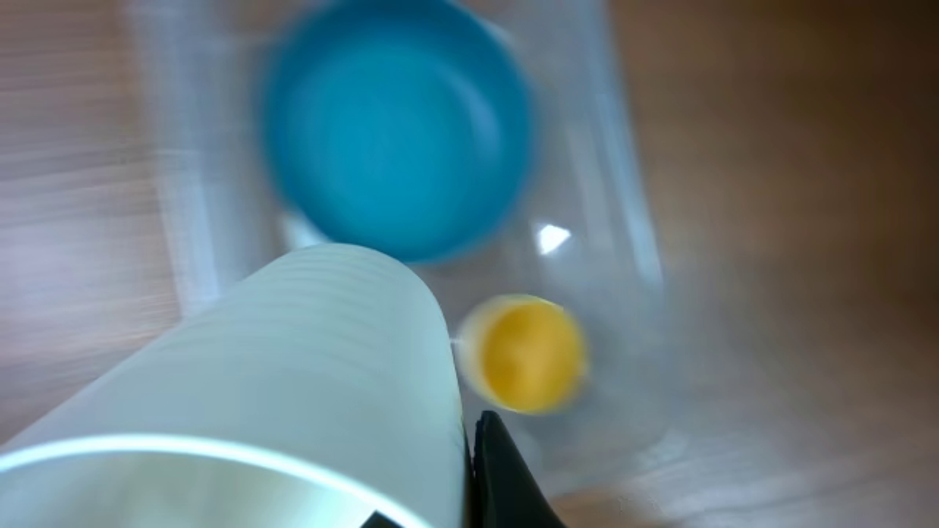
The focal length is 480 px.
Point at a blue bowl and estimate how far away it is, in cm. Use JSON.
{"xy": [399, 129], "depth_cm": 38.7}
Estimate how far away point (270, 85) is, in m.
0.34
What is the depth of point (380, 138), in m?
0.38
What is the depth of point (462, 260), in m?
0.42
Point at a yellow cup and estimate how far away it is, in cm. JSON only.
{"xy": [520, 339], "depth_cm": 29.7}
